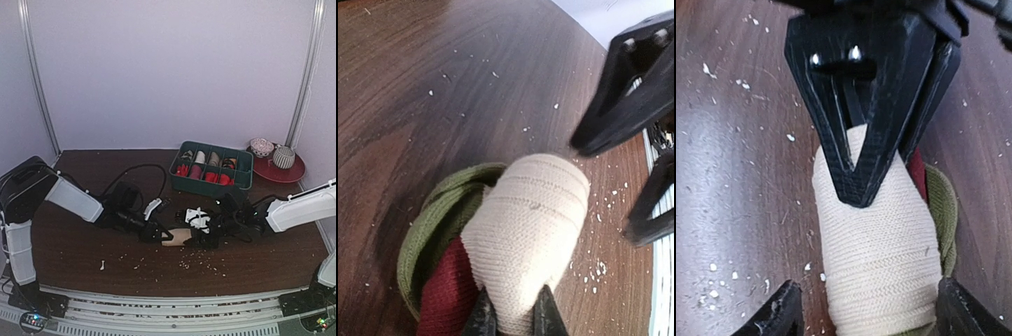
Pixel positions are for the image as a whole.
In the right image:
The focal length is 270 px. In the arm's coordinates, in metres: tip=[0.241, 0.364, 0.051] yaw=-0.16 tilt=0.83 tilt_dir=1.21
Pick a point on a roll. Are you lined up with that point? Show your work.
Roll: pixel (878, 256)
Going straight down, the gripper lands at: (869, 293)
Gap right in the image ≈ 0.004 m
Gap up in the image ≈ 0.016 m
Image right, in the arm's axes = (cos(yaw), sin(yaw)) = (cos(-0.16), sin(-0.16)) = (0.987, -0.159)
Image up, in the arm's axes = (-sin(yaw), cos(yaw)) = (0.159, 0.987)
Move = gap right × image right + gap up × image up = 0.004 × (0.987, -0.159) + 0.016 × (0.159, 0.987) = (0.006, 0.015) m
Goal = tip + move = (0.241, 0.364) + (0.006, 0.015) = (0.247, 0.379) m
Distance to move = √(0.006² + 0.015²) = 0.016 m
Lined up (within 0.02 m)? 0.016 < 0.02, so yes
